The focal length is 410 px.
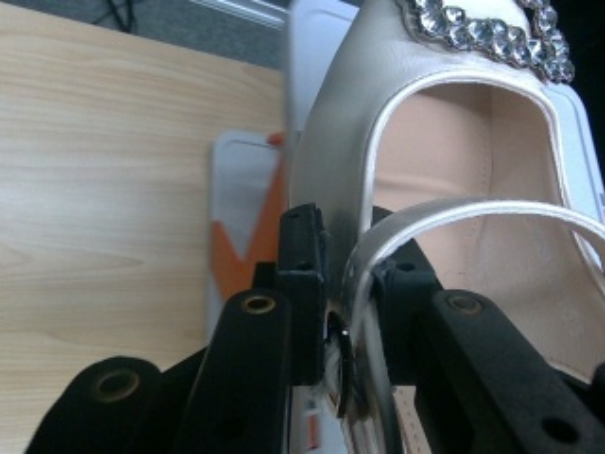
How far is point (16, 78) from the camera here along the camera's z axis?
0.303 m

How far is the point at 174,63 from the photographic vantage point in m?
0.361

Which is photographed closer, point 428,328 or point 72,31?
point 428,328

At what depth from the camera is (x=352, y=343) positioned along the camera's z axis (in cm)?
8.6

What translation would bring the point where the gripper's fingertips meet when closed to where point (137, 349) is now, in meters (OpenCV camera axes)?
(-0.128, 0.080, 0.179)

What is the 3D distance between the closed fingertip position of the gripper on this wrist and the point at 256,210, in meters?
0.243

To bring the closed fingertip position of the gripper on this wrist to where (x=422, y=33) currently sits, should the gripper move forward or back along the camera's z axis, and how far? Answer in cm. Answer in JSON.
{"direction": "forward", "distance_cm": 3.1}

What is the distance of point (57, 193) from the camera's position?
0.296m

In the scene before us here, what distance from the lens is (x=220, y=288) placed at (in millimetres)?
317

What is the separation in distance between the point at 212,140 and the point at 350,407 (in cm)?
31.0

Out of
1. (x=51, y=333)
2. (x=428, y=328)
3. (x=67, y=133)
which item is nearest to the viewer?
(x=428, y=328)

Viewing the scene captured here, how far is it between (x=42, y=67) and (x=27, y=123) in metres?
0.050

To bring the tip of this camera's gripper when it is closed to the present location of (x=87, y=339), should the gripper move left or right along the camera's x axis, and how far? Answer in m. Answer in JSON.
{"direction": "left", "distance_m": 0.157}

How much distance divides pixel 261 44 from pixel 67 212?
98.9cm

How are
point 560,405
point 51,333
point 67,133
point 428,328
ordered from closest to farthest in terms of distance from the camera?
1. point 560,405
2. point 428,328
3. point 51,333
4. point 67,133

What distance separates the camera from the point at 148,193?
324 mm

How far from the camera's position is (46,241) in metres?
0.285

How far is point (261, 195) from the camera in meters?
0.356

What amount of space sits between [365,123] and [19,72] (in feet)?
1.012

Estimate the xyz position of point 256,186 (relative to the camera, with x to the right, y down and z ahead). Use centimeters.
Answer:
(-4.0, -3.5, 35.7)

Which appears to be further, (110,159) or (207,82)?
(207,82)

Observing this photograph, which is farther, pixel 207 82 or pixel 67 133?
pixel 207 82

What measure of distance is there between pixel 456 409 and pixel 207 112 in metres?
0.345

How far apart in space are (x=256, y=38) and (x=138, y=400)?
122.2cm

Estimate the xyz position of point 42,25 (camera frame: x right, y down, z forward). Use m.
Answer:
(-0.206, -0.160, 0.321)

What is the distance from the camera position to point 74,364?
0.899 ft

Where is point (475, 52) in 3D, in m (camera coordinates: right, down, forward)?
(0.065, -0.065, 0.153)
